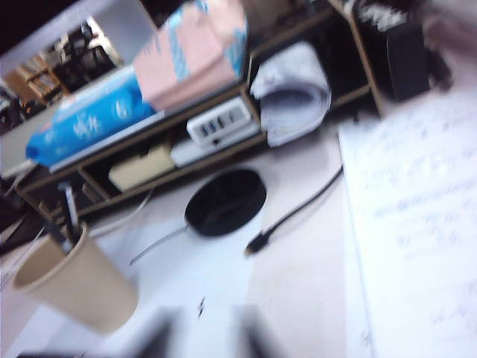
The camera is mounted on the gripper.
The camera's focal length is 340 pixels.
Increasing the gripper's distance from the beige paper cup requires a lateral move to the right.
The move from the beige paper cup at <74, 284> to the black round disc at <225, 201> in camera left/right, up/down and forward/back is 12.1 cm right, 6.2 cm up and 11.8 cm forward.
